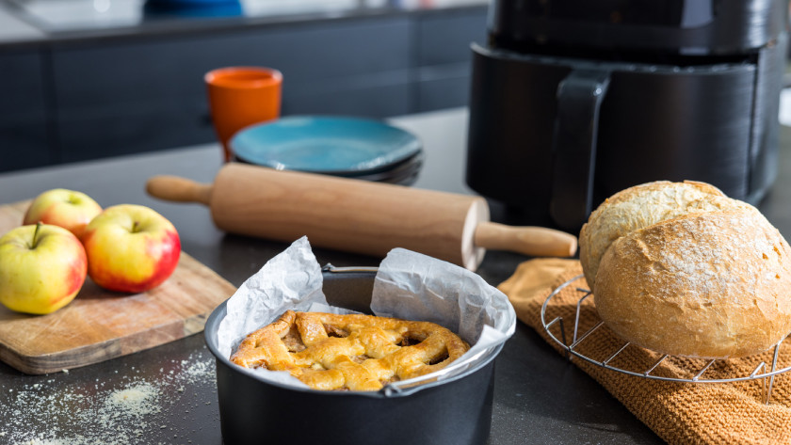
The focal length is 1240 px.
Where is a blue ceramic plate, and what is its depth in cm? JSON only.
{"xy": [325, 144], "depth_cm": 134.7}
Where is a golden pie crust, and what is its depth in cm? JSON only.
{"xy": [349, 350], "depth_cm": 88.7}
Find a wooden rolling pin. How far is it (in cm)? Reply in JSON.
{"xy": [357, 215], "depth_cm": 113.0}
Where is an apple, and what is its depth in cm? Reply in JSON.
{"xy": [130, 248], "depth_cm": 104.2}
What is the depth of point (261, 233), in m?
1.18
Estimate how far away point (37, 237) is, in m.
1.03
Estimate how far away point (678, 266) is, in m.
0.89
